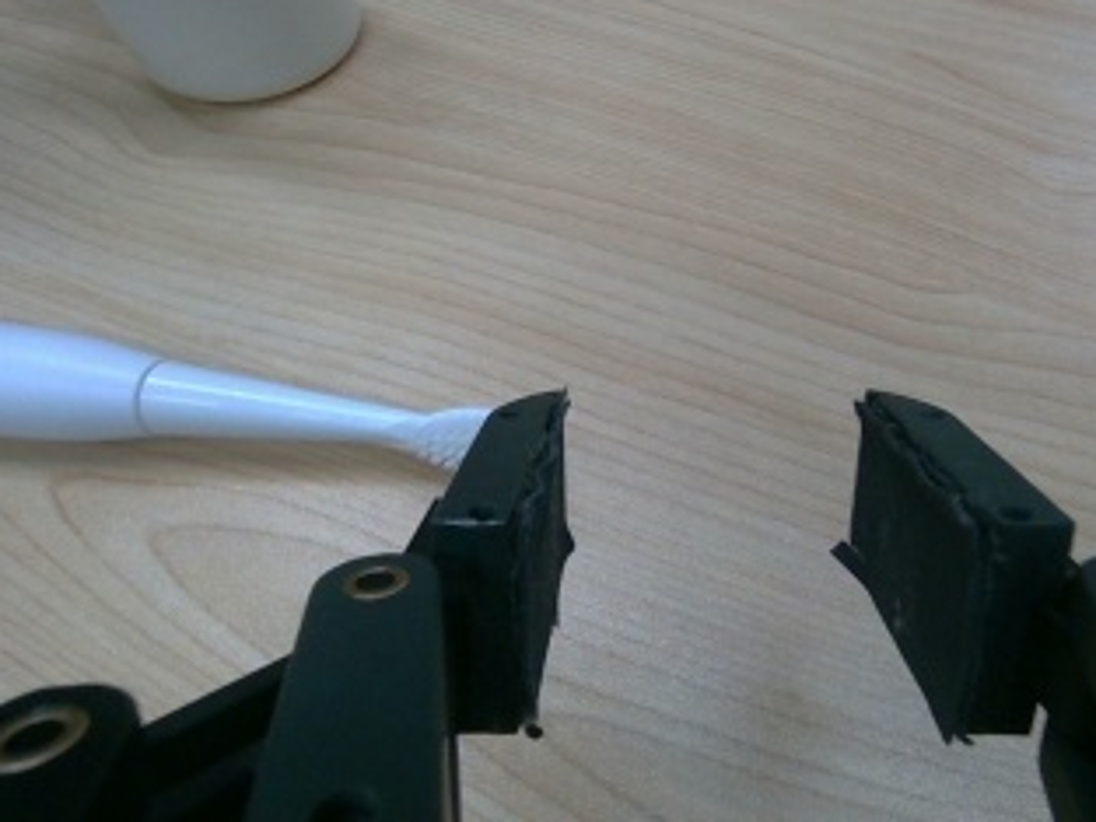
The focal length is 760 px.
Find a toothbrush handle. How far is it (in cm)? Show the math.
Position in the image: (5, 379)
Edge pixels: (23, 435), (34, 327)
Apparent size = √((34 - 23)² + (435 - 327)²) = 109 px
Real size ≈ 2.3 cm
Depth = focal length × real size / apparent size = 760 × 2.3 / 109 = 16.0 cm
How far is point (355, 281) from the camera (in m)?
0.19
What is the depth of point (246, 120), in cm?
22.6
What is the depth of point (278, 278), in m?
0.19
